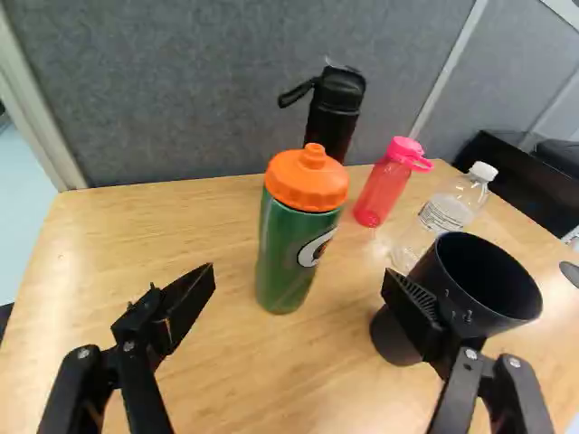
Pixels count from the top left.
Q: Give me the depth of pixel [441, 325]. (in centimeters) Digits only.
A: 11.7
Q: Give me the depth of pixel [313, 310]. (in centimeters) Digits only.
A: 30.3
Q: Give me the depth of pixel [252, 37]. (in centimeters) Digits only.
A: 35.9
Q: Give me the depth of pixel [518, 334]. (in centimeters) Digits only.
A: 32.9
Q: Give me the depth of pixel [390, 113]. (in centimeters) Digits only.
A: 59.5
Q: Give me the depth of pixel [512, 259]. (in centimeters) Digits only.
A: 19.6
